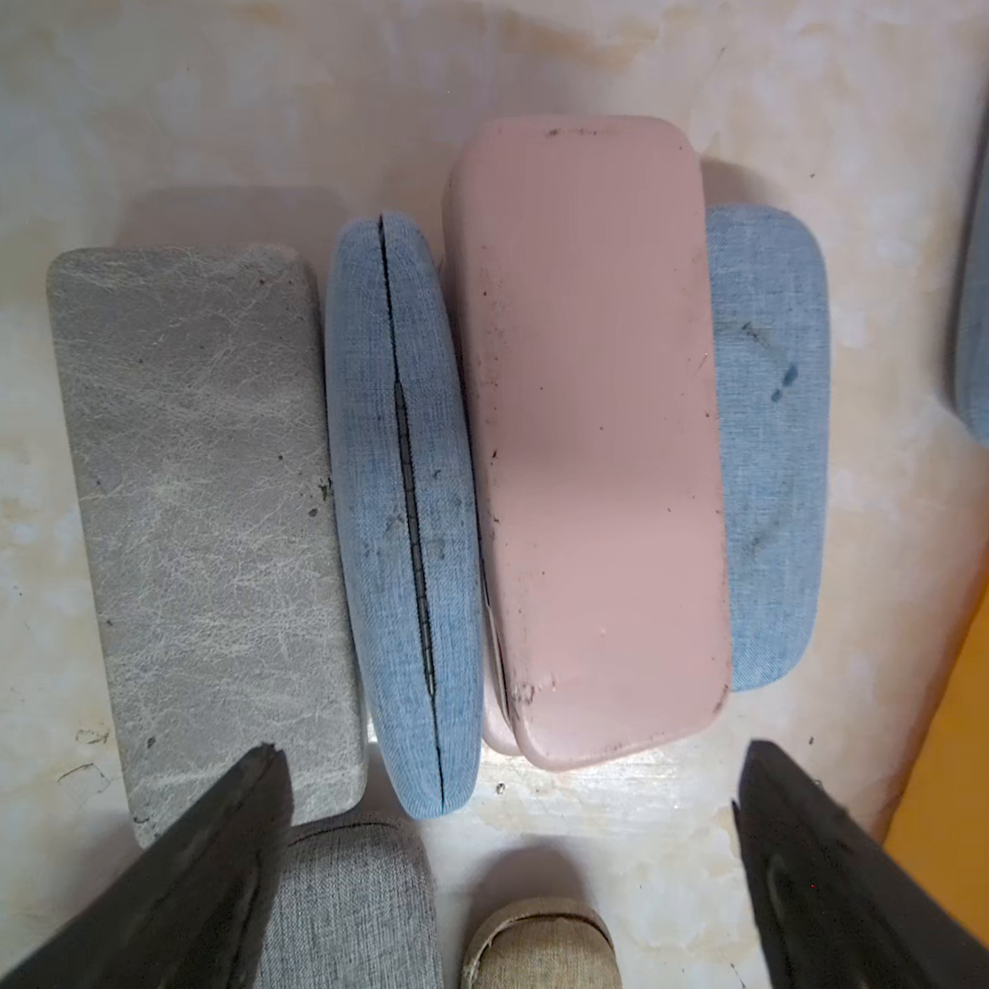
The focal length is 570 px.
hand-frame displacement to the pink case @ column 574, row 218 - right: 1.8 cm, up: 7.6 cm, forward: 8.7 cm
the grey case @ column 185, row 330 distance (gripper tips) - 12.8 cm
